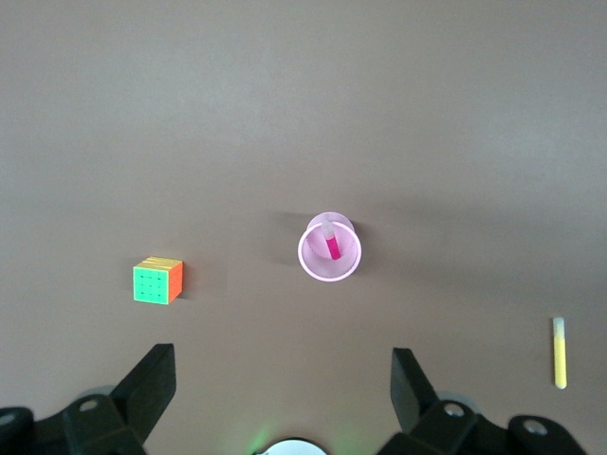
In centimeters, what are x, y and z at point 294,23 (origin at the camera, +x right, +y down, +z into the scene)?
(-1.7, -31.7, 55.5)

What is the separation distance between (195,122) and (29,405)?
0.680m

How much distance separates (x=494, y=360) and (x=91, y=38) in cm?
86.9

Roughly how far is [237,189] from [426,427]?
1.813ft

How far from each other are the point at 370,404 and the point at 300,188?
42.5 cm

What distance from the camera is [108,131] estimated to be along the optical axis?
614 millimetres

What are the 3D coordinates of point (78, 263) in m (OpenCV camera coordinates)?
(-0.420, 0.058, 0.672)

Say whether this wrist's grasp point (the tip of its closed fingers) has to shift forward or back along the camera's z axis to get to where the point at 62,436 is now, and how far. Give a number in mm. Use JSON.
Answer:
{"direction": "back", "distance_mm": 66}

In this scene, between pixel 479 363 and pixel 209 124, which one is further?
pixel 479 363

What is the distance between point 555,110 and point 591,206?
164 mm

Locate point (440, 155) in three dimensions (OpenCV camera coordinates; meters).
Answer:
(0.213, -0.120, 0.580)

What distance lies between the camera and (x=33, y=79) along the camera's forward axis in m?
0.604

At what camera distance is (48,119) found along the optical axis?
2.026 feet

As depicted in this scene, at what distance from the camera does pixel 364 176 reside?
0.597 m

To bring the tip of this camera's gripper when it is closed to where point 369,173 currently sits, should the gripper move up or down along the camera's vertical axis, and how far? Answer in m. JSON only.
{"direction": "up", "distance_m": 0.156}

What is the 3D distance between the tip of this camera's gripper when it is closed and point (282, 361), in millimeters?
550

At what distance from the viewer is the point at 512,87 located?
0.549 m

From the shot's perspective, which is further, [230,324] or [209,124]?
[230,324]

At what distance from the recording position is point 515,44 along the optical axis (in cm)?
53.6

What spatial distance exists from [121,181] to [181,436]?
20.42 inches

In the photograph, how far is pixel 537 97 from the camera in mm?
549

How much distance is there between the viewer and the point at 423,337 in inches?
25.58

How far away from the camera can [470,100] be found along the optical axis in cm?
55.8

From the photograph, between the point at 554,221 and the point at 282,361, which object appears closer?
the point at 554,221

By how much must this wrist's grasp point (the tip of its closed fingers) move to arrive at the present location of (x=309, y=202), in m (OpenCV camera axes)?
(0.016, -0.111, 0.449)
